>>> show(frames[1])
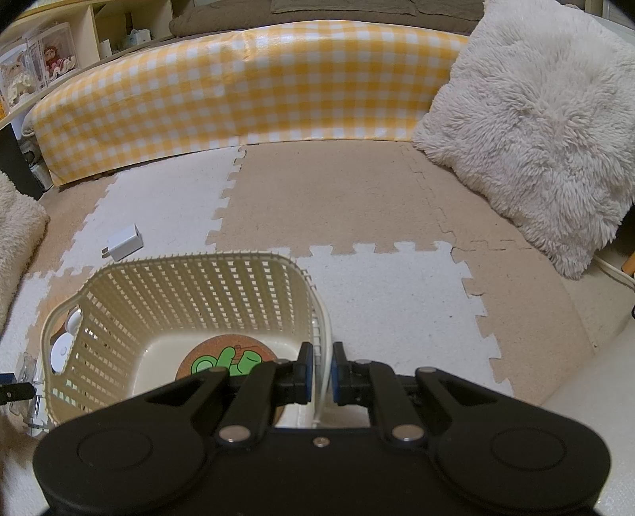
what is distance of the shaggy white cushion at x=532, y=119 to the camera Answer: 25.8 centimeters
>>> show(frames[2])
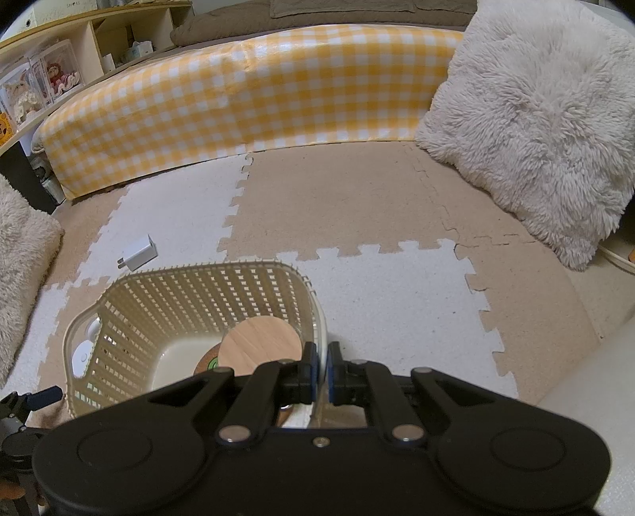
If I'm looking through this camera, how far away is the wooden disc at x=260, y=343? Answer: 22.1 centimeters
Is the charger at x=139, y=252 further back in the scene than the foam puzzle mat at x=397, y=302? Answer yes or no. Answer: Yes
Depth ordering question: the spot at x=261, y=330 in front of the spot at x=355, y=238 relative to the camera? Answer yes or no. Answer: Yes
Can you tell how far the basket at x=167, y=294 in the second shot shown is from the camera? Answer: 23.3 centimeters
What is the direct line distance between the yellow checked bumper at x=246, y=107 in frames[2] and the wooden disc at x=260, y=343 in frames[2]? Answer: 42.0 centimeters
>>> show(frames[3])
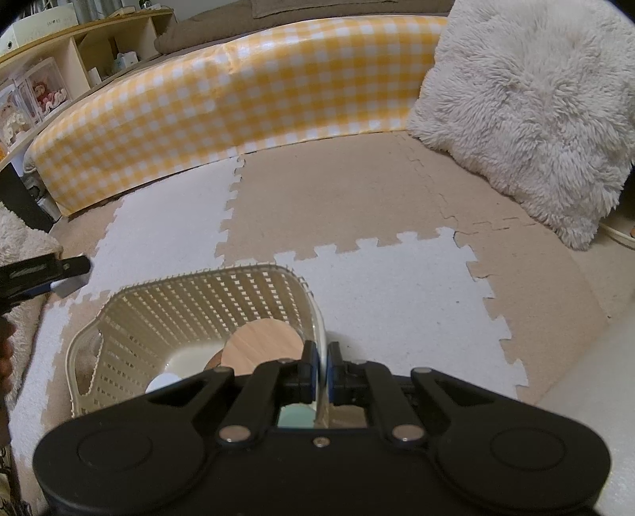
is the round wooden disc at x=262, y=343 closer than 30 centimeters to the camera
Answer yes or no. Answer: Yes
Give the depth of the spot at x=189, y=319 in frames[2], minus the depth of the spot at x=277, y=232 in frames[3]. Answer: -10.7 centimeters
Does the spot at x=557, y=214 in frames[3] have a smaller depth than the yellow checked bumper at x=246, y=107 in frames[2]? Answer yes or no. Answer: Yes
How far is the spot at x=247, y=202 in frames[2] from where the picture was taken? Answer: 42.3 centimeters
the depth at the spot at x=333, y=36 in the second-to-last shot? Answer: 36.0 centimeters
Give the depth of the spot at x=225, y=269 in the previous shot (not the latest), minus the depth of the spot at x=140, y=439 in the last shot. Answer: 16.6 centimeters
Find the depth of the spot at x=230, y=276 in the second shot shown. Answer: 21.9 centimeters
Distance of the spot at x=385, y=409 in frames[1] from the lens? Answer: 6.5 centimeters
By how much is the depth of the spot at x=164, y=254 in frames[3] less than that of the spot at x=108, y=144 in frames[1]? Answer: 6.9 centimeters
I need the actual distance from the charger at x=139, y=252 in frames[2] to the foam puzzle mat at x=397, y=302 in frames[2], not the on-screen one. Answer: 33.8 centimeters
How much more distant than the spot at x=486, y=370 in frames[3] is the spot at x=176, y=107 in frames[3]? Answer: 18.6 centimeters
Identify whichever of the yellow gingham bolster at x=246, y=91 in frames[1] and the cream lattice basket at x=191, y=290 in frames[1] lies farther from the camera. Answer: The yellow gingham bolster
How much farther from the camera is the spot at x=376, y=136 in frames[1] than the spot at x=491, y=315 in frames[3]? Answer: 25.2 centimeters
